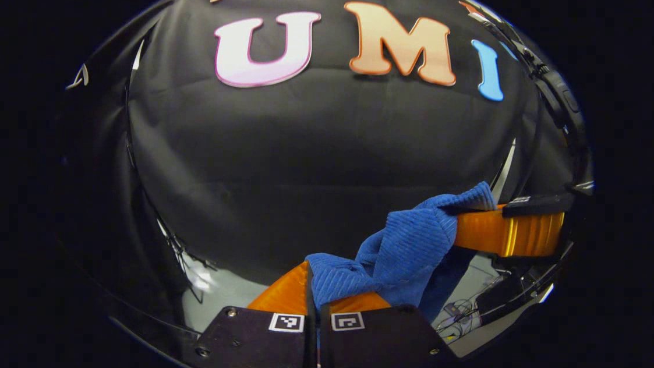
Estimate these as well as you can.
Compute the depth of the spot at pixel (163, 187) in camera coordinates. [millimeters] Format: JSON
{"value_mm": 463}

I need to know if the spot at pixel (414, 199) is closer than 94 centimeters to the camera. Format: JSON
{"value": true}

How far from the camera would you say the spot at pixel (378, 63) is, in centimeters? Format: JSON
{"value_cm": 37.1}

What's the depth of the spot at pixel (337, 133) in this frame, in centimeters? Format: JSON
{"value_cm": 47.2}

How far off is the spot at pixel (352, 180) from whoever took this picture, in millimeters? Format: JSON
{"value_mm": 531}

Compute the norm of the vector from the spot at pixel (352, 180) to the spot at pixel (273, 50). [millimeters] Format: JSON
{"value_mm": 479}

